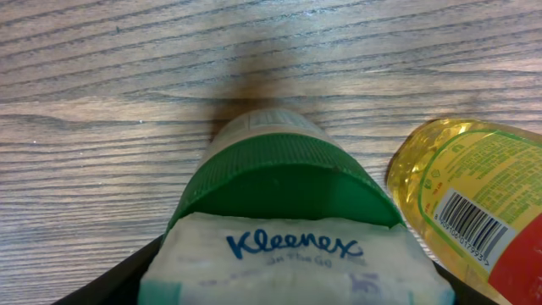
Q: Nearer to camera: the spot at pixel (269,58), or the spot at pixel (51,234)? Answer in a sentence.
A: Measured from the camera, the closer of the spot at pixel (269,58) and the spot at pixel (51,234) is the spot at pixel (269,58).
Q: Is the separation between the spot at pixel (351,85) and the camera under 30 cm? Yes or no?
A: yes
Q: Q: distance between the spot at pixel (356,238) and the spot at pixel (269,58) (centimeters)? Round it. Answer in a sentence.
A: Between the spot at pixel (356,238) and the spot at pixel (269,58), the distance is 10 cm.
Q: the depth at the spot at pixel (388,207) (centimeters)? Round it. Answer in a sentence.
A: Measured from the camera, the spot at pixel (388,207) is 8 cm away.
